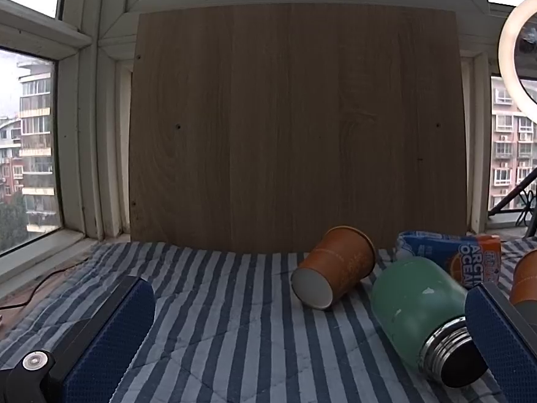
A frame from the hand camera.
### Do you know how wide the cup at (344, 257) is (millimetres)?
59mm, roughly.

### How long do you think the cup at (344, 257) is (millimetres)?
It's 104mm long.

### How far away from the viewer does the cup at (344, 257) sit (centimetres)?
The camera is 39.7cm from the cup at (344, 257).

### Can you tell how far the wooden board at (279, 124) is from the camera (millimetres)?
Roughly 580mm from the viewpoint.

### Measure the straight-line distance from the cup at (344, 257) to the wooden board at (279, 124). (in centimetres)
That's roughly 25.9cm.

